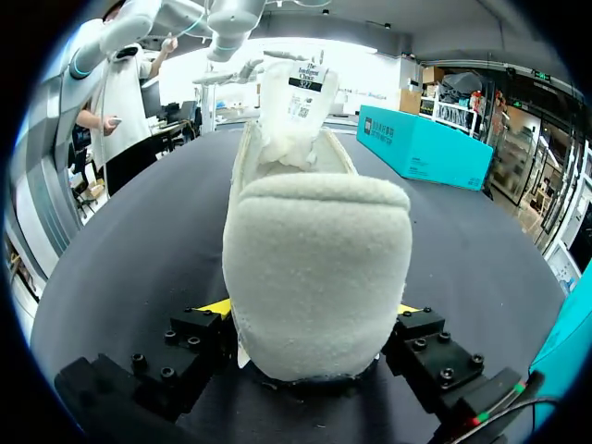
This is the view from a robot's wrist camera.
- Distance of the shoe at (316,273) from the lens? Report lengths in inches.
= 2.2
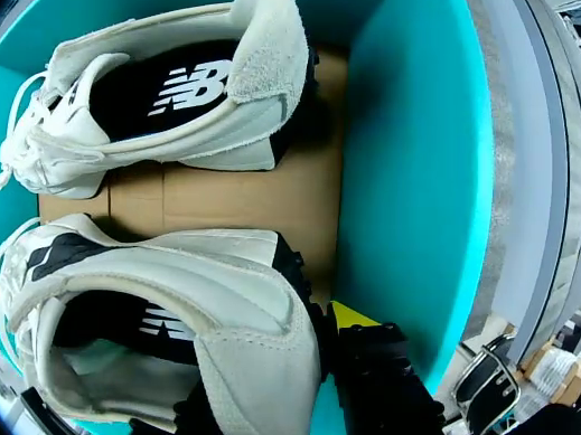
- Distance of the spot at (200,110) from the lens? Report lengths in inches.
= 4.8
